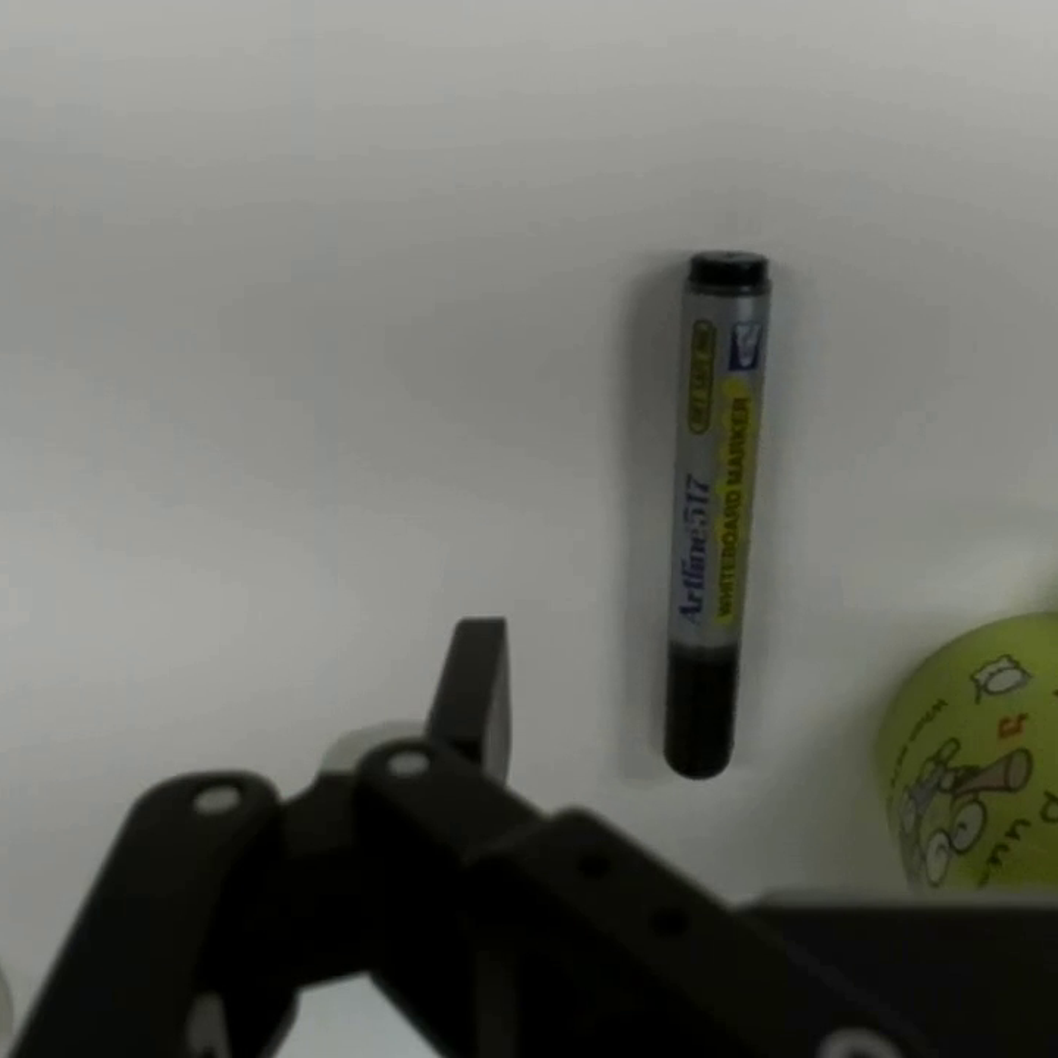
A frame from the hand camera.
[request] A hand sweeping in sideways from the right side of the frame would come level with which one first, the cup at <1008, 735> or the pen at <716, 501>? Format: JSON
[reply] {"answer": "the cup"}
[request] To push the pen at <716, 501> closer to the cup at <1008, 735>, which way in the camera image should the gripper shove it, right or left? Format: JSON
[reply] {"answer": "right"}
